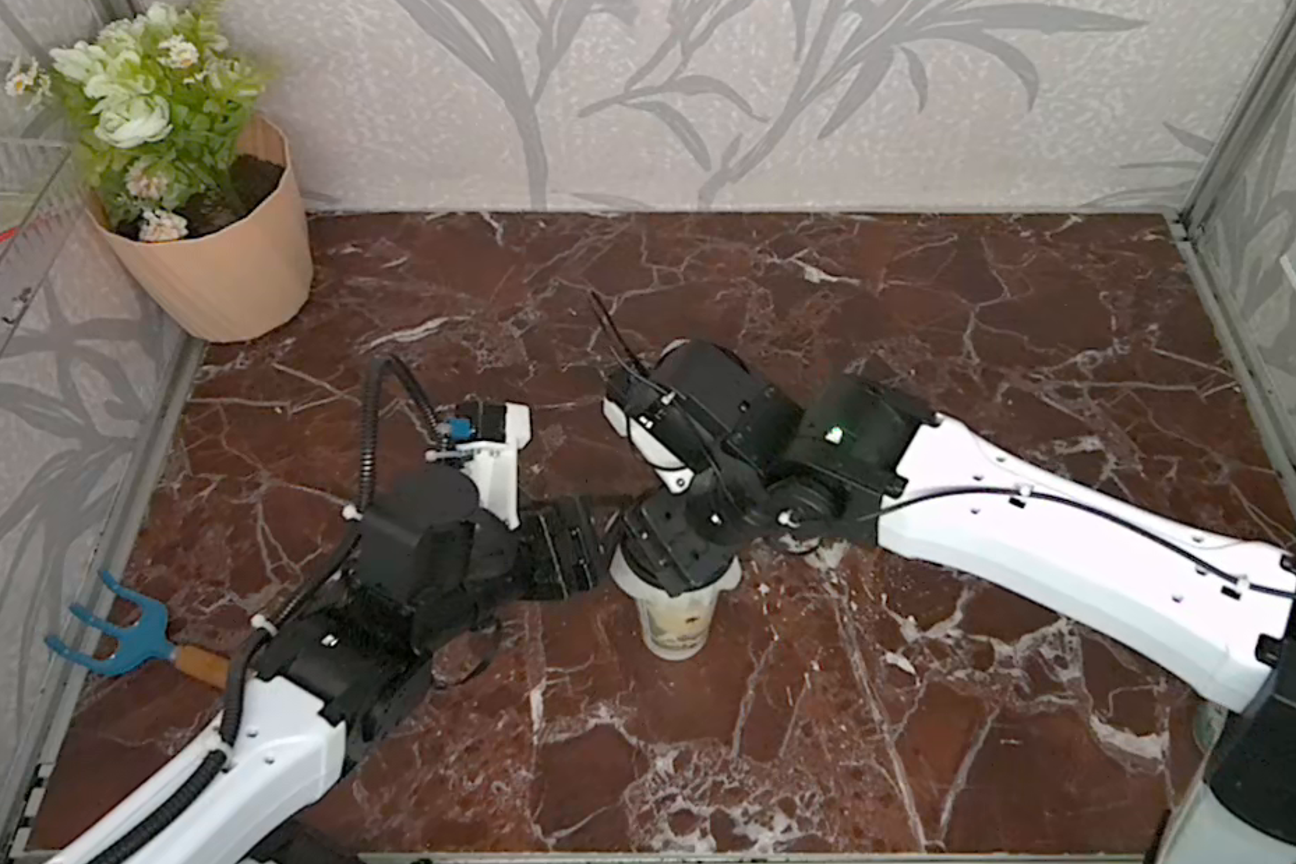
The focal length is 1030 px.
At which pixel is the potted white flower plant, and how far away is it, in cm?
(196, 187), 104.2 cm
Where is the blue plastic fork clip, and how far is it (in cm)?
(144, 642), 90.2 cm
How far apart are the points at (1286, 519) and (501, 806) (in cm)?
76.7
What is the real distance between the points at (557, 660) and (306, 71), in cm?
67.2
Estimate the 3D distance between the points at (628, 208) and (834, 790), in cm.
68.3
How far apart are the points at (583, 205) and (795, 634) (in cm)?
57.5
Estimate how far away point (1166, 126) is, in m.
1.184
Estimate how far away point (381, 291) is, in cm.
116.3
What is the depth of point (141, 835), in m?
0.476
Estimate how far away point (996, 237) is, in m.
1.216
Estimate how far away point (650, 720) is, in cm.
86.3
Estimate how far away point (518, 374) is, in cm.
109.0
